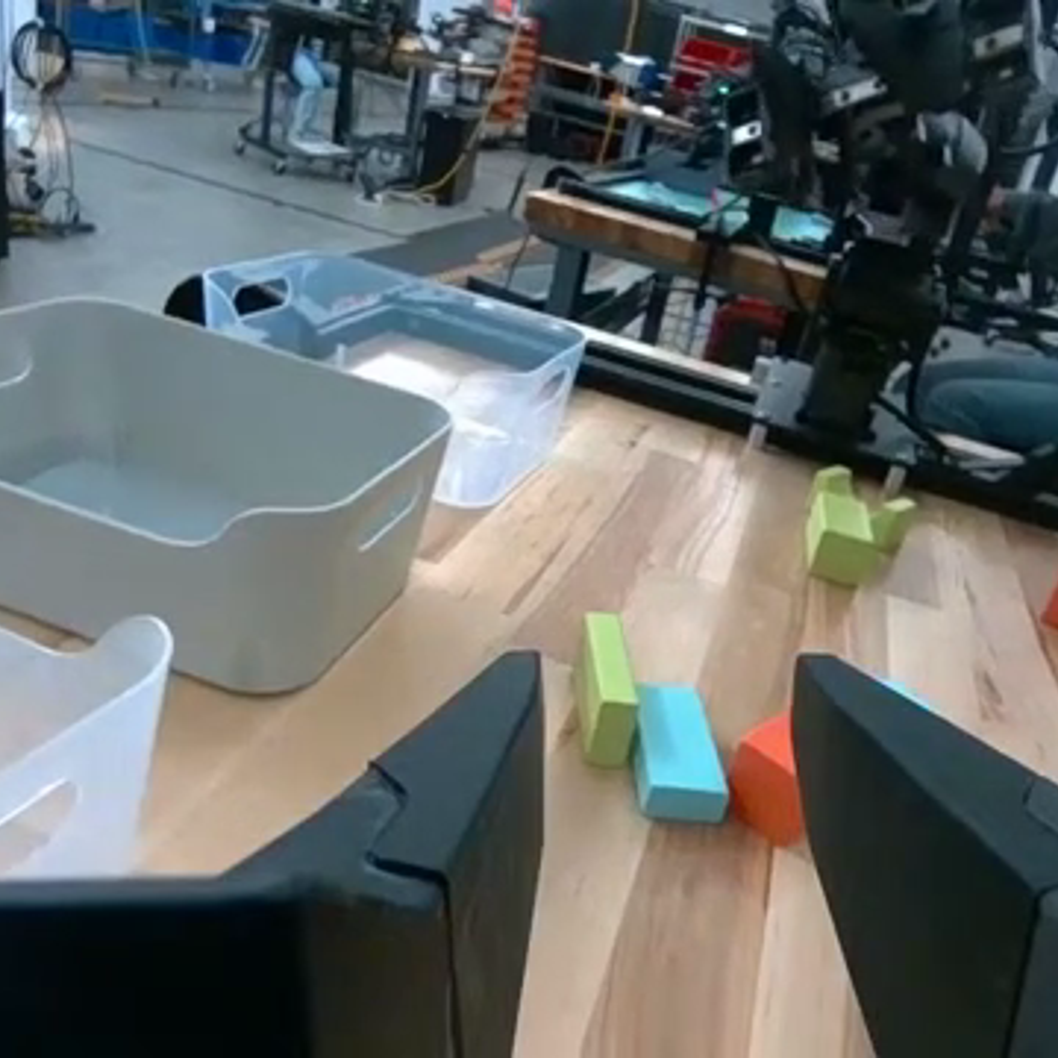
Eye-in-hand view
Hey, how wide's the light blue block at pixel <674, 750> (inches)? 1.2 inches
What's the range from the camera to the red-orange block at pixel <765, 794> (inches)? 13.3 inches
